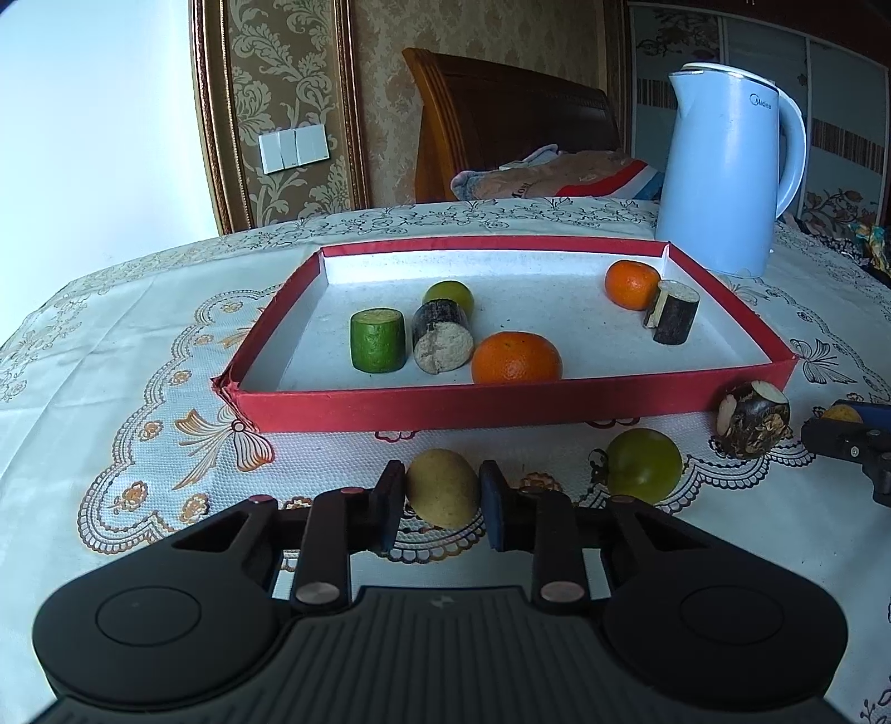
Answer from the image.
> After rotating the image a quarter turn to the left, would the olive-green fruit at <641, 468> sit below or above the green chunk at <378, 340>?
Above.
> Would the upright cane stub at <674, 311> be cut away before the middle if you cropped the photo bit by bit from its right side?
Yes.
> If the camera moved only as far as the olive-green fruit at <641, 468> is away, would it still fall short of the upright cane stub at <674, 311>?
Yes.
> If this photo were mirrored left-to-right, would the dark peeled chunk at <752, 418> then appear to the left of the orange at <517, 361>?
Yes.
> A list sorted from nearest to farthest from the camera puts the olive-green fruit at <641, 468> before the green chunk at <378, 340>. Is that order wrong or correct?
Correct.
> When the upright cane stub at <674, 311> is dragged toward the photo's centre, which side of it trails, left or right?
Right.
